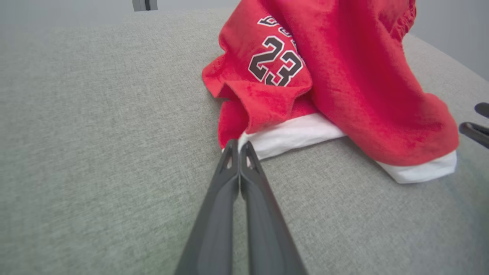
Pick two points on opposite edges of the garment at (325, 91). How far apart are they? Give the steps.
True size ≈ 14.5 cm
Edge pixels: (210, 91), (423, 91)
Apparent size = 423 - 210 = 213 px
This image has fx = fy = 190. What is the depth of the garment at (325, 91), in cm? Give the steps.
Distance = focal length · true size / apparent size = 190 · 14.5 / 213 = 12.9 cm
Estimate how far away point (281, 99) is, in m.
0.114
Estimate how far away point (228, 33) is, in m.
0.154
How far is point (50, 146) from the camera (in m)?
0.108
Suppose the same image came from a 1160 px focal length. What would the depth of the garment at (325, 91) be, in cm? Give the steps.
Distance = focal length · true size / apparent size = 1160 · 14.5 / 213 = 79.0 cm
